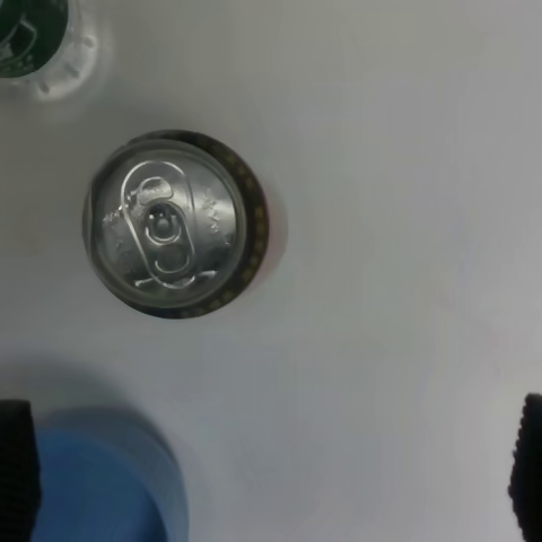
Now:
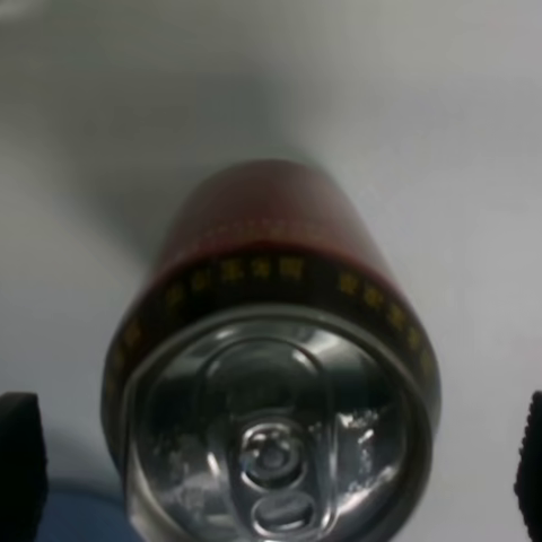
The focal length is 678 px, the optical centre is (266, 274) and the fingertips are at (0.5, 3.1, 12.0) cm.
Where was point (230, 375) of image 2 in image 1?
[139, 181]
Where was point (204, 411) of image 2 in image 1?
[127, 201]
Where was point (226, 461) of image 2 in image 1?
[138, 226]
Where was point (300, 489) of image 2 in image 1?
[179, 242]
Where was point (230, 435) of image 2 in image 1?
[139, 213]
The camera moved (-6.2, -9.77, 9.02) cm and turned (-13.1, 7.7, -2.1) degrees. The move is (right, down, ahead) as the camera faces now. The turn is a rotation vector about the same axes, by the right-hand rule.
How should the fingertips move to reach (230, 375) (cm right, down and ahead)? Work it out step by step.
Same point in image 1: (139, 181)
Lens distortion: small
Corrected for the turn = (139, 181) rotated by (13.1, -7.7, 2.1) degrees = (37, 1)
Parallax in y = 1 - 375 = -374 px
Pixels from centre = 1 - 274 = -273 px
Depth = (focal length * move down - pixels from centre * move ahead) / parallax = (678 * (-9.77) - (-273) * 9.02) / (-374) = (-6624.06 - (-2462.46)) / (-374) = -4161.6 / (-374) = 11.1 cm
Right of the camera = (x - centre x) * depth / focal length = (230 - 266) * 11.1 / 678 = -0.6 cm
Down from the camera = (y - centre y) * depth / focal length = (375 - 274) * 11.1 / 678 = 1.7 cm
Offset = (right, down, depth) - fingertips = (-0.6, 1.7, 11.1) - (0.5, 3.1, 12.0) = (-1.1, -1.4, -0.9) cm
Between the fingers? maybe
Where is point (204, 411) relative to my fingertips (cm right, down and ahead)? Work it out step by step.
Same point in image 1: (127, 201)
Lens distortion: small
Corrected for the turn = (127, 201) rotated by (13.1, -7.7, 2.1) degrees = (24, 23)
Parallax in y = 23 - 411 = -388 px
Pixels from centre = 23 - 274 = -251 px
Depth = (focal length * move down - pixels from centre * move ahead) / parallax = (678 * (-9.77) - (-251) * 9.02) / (-388) = (-6624.06 - (-2264.02)) / (-388) = -4360.04 / (-388) = 11.2 cm
Right of the camera = (x - centre x) * depth / focal length = (204 - 266) * 11.2 / 678 = -1.0 cm
Down from the camera = (y - centre y) * depth / focal length = (411 - 274) * 11.2 / 678 = 2.3 cm
Offset = (right, down, depth) - fingertips = (-1.0, 2.3, 11.2) - (0.5, 3.1, 12.0) = (-1.5, -0.8, -0.8) cm
Between the fingers? maybe
